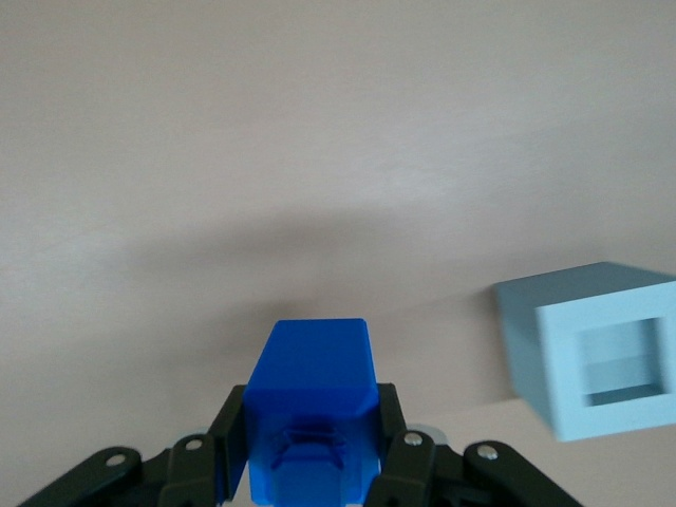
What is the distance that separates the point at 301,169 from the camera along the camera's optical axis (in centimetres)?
32.1

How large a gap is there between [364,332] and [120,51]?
295mm

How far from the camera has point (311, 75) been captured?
31.3 cm

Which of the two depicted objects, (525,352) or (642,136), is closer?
(525,352)

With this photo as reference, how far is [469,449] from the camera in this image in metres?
0.101

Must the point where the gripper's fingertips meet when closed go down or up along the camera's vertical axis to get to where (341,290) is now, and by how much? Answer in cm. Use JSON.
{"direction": "up", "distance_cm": 2.3}

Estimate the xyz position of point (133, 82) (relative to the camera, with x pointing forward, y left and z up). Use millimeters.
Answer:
(316, 164, 134)

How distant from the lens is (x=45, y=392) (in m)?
0.345

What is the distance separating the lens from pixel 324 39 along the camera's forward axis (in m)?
0.310

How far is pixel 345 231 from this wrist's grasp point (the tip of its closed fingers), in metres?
0.185

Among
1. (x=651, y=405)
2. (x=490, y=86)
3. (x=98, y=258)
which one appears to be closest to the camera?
(x=651, y=405)

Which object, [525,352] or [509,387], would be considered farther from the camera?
[509,387]

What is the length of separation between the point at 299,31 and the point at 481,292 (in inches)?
9.79

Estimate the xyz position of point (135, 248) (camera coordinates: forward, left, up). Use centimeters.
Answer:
(33.0, 16.9, 0.4)

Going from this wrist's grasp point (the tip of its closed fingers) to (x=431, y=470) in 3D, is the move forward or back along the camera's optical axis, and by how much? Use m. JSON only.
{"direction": "back", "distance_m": 0.061}

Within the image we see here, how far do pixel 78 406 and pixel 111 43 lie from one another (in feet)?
0.983

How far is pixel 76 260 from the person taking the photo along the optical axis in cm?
33.2

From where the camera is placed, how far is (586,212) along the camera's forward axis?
0.320m

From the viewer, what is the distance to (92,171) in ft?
1.063

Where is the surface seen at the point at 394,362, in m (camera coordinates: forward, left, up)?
(0.336, -0.043, -0.090)

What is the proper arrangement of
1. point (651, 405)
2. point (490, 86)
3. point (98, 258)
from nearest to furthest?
point (651, 405)
point (490, 86)
point (98, 258)

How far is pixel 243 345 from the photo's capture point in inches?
13.28

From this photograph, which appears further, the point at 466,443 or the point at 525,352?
the point at 466,443

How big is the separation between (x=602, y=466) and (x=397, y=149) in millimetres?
317

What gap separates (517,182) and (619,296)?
11.4 centimetres

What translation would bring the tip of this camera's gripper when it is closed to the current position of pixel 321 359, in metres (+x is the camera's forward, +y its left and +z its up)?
(0.006, -0.001, 0.012)

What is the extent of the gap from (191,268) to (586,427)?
0.994 ft
